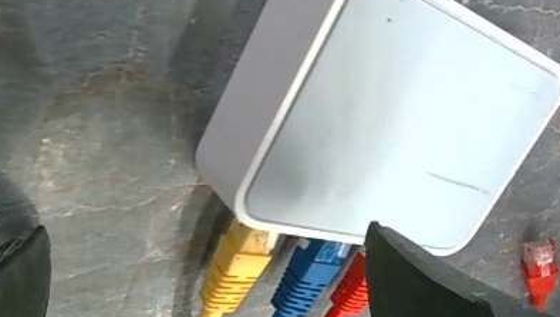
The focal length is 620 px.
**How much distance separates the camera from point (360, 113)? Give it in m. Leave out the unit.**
0.154

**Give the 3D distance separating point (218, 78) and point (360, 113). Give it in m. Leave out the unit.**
0.036

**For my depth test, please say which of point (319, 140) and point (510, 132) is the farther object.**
point (510, 132)

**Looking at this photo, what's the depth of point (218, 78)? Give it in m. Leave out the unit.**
0.153

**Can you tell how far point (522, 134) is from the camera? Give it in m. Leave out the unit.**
0.198

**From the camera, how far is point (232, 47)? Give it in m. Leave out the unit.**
0.151

